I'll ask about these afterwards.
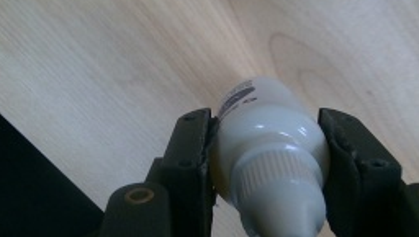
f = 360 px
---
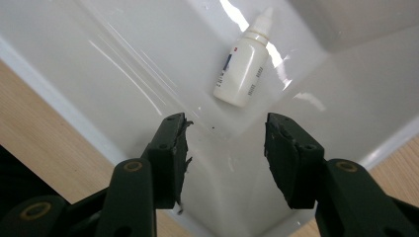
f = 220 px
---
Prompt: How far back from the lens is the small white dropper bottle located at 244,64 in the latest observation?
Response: ~16.6 centimeters

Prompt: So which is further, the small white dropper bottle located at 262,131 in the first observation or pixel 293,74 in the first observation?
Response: pixel 293,74 in the first observation

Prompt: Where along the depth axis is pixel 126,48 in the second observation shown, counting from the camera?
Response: ~19.5 centimeters

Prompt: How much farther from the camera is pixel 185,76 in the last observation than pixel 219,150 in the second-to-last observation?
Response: 11.0 centimeters

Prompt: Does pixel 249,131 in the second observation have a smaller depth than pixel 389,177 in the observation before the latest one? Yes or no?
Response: no

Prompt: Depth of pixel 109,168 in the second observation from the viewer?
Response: ~22.1 centimeters

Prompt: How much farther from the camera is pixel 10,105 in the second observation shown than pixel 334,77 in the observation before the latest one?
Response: 4.2 centimeters

